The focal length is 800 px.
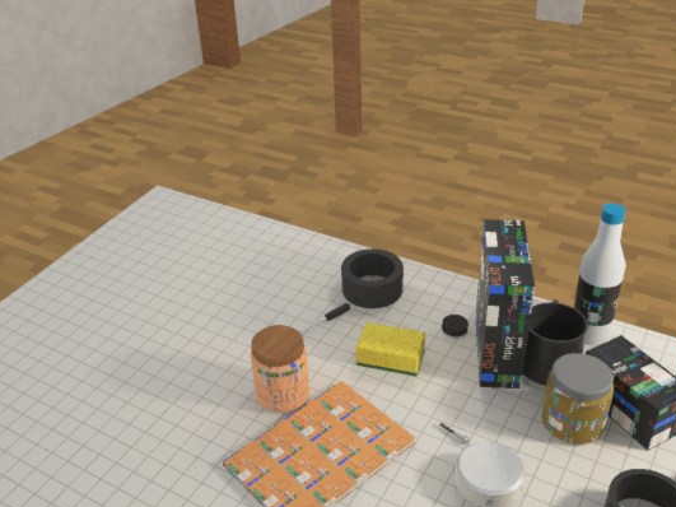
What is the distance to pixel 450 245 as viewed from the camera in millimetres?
2671

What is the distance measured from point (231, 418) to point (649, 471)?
21.90 inches

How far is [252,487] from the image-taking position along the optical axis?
3.434 ft

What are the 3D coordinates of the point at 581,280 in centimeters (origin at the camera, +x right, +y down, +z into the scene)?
(35.8, 4.0, 121.5)

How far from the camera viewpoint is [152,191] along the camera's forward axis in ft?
5.489

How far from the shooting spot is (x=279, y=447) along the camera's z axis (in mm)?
1099

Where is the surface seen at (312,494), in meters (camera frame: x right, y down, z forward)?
(-0.034, 0.311, 1.035)

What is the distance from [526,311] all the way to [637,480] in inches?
9.73

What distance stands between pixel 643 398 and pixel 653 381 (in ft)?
0.118

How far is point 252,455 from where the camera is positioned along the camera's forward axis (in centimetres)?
108.9

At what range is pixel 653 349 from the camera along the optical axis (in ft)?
4.101

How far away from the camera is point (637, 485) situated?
102.1 cm

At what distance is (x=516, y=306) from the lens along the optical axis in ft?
3.606

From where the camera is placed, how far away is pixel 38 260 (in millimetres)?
2677

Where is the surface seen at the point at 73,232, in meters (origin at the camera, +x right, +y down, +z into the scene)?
(-0.947, -0.075, 2.808)
